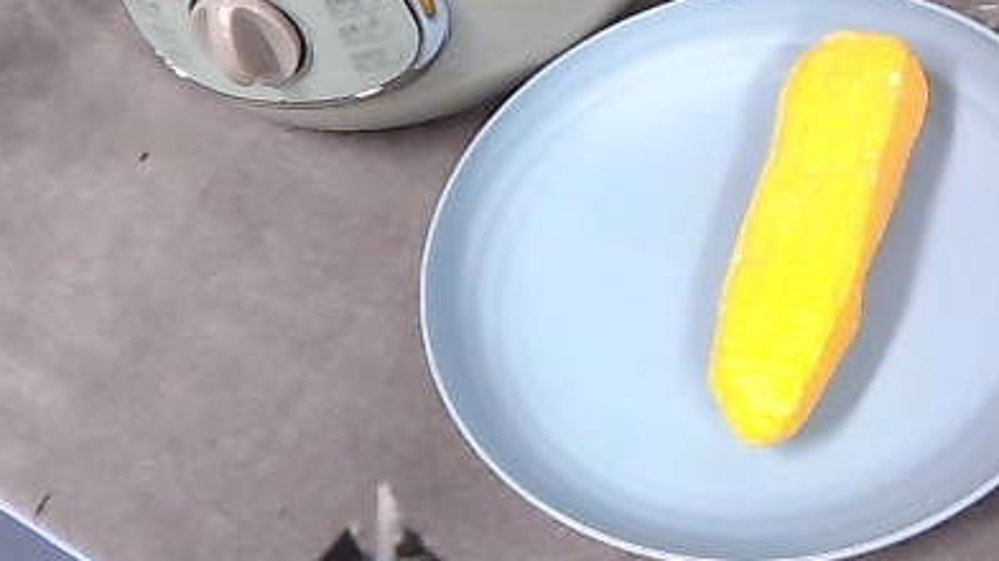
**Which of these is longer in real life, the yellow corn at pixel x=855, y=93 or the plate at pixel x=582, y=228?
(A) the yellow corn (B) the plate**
B

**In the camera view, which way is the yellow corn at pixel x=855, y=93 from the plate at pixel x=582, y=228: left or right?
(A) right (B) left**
A

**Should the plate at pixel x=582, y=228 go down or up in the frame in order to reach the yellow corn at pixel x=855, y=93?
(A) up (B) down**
A

